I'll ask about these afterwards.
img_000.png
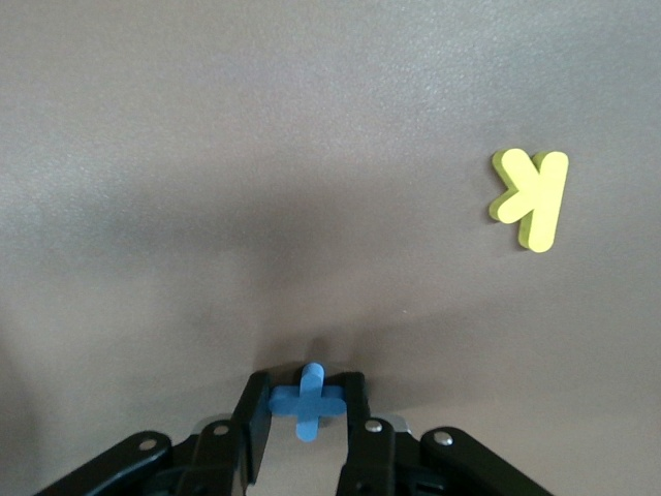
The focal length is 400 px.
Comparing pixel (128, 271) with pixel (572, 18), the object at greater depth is pixel (128, 271).
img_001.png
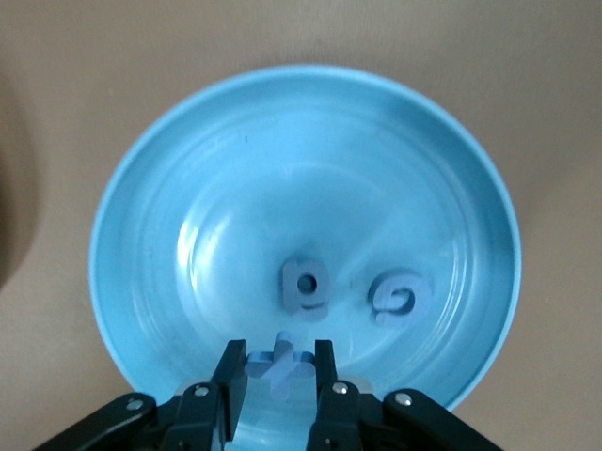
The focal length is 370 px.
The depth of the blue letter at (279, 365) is 0.149 metres.
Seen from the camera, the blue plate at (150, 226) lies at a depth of 0.176 metres.
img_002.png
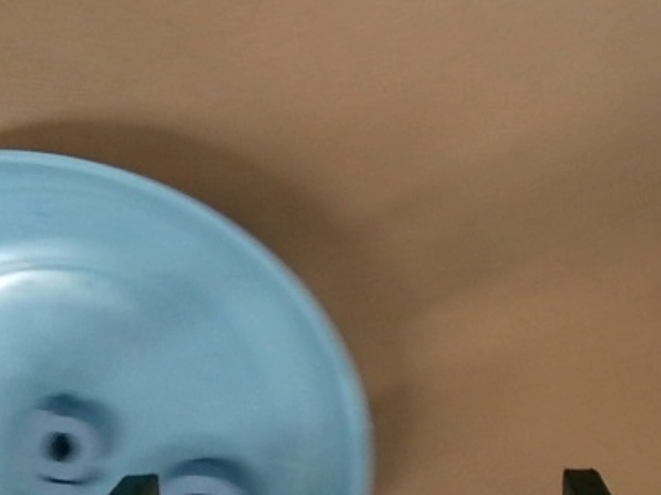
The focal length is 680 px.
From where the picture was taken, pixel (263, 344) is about 0.226 metres away.
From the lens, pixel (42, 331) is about 0.229 metres away.
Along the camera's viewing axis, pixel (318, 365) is 0.219 metres out.
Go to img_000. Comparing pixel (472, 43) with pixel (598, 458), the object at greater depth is pixel (598, 458).
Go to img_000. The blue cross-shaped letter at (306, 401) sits 0.149 metres from the camera.
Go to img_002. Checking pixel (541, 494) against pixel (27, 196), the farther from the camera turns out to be pixel (541, 494).
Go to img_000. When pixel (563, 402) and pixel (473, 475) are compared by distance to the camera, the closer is pixel (473, 475).
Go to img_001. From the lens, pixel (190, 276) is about 0.188 metres away.
